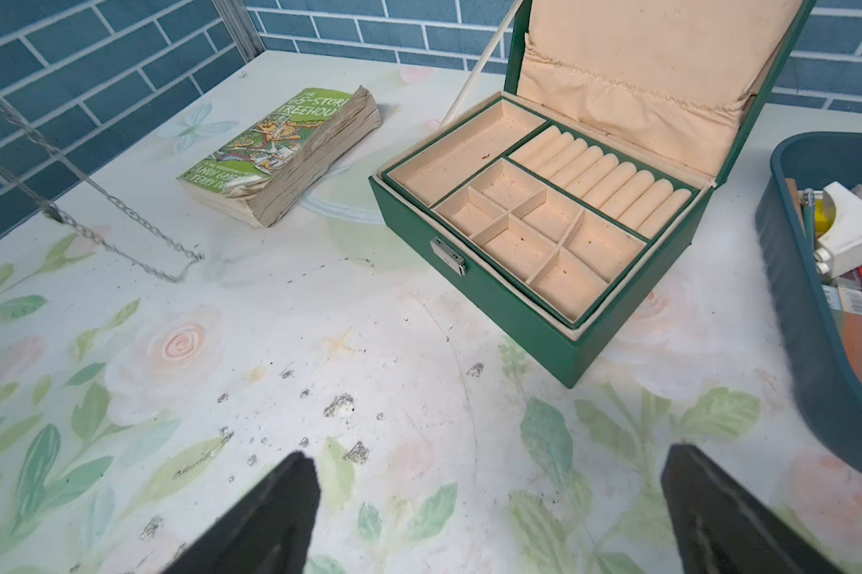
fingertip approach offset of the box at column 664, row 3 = 29.6 cm.
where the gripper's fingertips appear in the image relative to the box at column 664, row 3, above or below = Below.
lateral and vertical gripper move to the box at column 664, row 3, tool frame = 14.4 cm right, 11.3 cm up.
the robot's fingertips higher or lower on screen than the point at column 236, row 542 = Higher.
